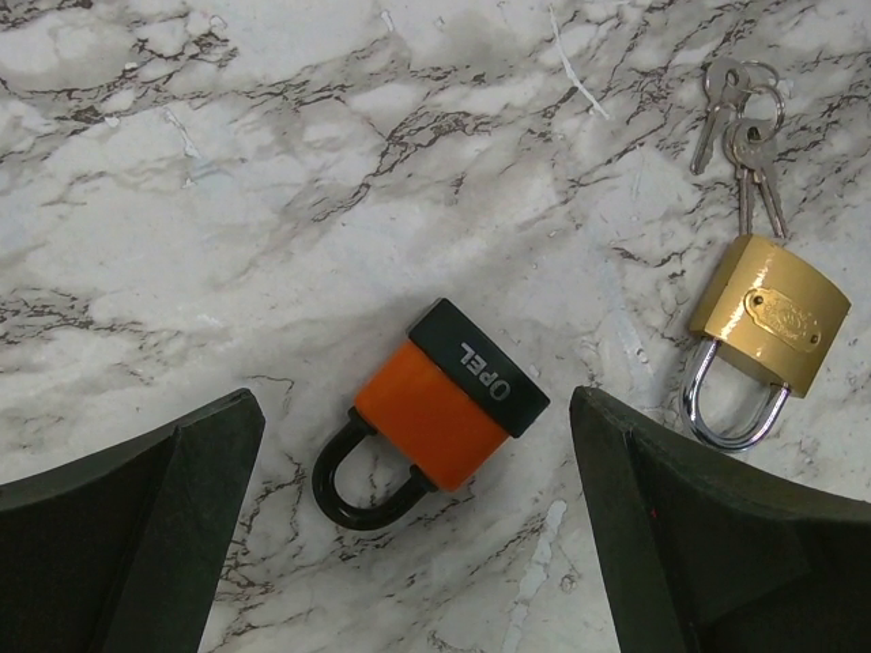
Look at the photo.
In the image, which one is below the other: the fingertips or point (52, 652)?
In the image, point (52, 652) is below the fingertips.
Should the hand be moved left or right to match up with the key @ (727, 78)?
My answer: right.
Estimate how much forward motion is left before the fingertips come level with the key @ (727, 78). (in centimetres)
11.2 cm or so.
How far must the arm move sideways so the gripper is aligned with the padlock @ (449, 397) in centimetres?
It's 1.0 cm right.
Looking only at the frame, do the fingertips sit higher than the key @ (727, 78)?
No.
